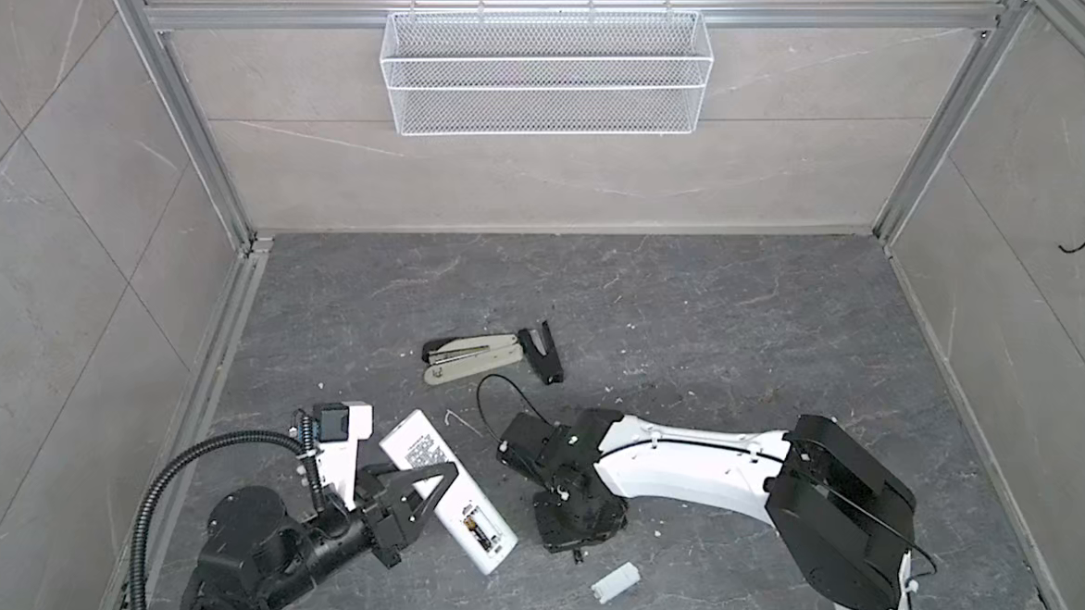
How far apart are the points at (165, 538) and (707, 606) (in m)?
0.707
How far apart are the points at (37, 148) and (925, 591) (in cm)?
116.9
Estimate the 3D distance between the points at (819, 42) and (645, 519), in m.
0.724
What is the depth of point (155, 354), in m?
1.017
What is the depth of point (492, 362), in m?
1.040
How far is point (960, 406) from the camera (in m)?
1.061
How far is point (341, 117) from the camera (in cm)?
107.4
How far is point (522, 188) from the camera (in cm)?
118.7
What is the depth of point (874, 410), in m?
1.000
